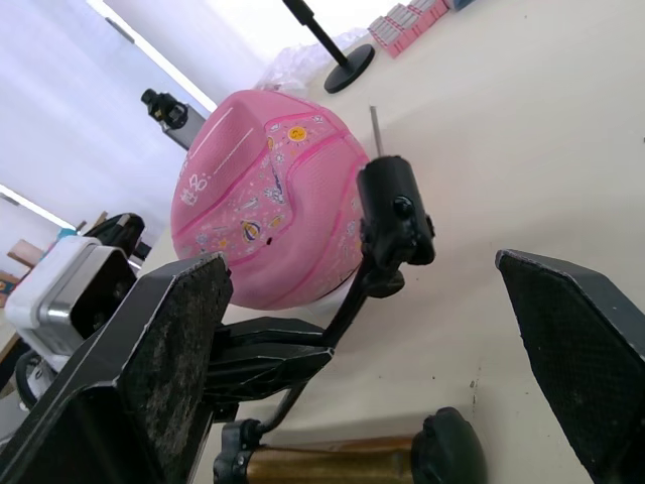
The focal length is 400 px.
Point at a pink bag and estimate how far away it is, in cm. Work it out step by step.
Position in the image: (267, 196)
Edge pixels: (260, 309), (276, 93)
Span in pixels = √((276 - 260)² + (309 - 93)²) = 217 px
Actual span ≈ 15.5 cm
Distance = focal length · actual span / span in pixels = 400 · 15.5 / 217 = 28.6 cm
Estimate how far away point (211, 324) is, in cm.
8.9
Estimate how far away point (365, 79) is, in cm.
56.9
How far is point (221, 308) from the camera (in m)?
0.097
